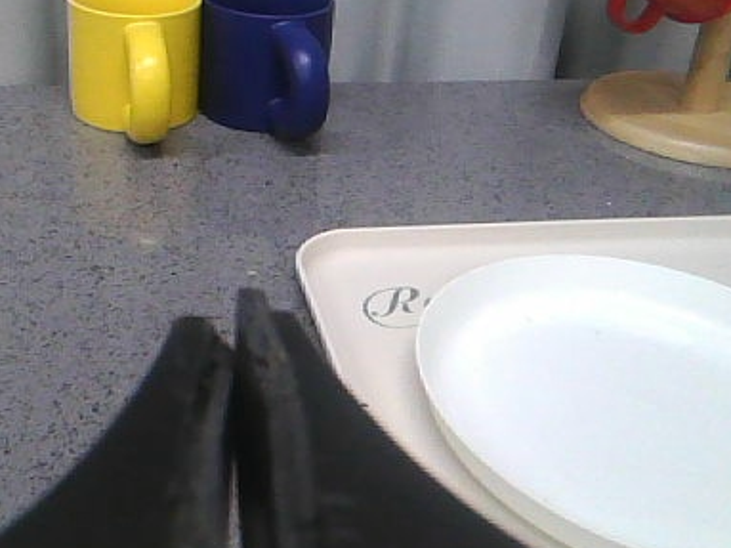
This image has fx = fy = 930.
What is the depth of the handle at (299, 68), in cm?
58.8
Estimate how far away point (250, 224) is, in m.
0.515
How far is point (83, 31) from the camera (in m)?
0.601
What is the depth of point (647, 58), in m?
0.748
